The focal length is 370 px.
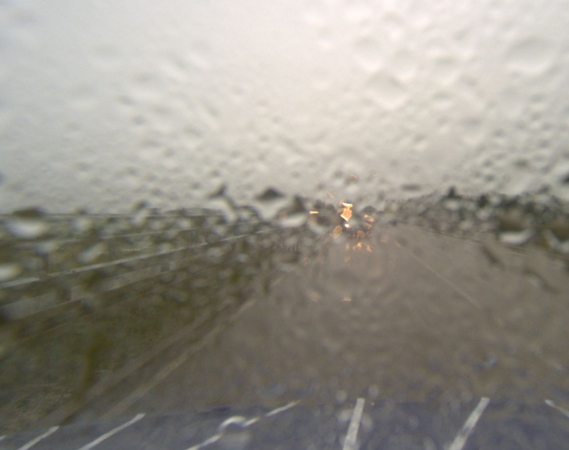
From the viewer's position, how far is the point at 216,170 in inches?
576

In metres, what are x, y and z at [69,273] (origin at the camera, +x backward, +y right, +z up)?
(-9.82, -4.78, -1.10)

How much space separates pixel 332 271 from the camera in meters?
10.2

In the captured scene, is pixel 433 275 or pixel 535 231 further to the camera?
pixel 535 231

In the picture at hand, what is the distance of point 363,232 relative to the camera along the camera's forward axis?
22.5m

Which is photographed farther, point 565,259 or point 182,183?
point 182,183

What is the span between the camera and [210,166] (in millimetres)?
14586

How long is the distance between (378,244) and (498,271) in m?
8.82

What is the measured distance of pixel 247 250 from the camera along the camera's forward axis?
10649mm

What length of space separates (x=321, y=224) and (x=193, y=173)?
16.4 m

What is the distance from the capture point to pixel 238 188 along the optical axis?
48.6 ft

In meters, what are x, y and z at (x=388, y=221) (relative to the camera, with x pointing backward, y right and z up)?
(-35.44, 10.53, 0.35)

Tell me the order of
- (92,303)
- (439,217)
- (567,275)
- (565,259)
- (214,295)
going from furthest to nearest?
1. (439,217)
2. (565,259)
3. (567,275)
4. (214,295)
5. (92,303)

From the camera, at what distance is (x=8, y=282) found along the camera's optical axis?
339 inches

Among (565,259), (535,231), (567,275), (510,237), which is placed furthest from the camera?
(510,237)

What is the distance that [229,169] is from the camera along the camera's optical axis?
14.7m

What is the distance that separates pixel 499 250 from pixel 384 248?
16.1ft

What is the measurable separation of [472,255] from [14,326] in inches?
480

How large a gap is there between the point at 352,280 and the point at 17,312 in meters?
6.41

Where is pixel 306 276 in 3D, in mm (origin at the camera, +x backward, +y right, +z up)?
(-9788, 679, -1344)

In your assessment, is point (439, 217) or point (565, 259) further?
point (439, 217)

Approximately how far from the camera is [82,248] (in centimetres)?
965

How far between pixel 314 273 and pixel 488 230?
11.3 metres
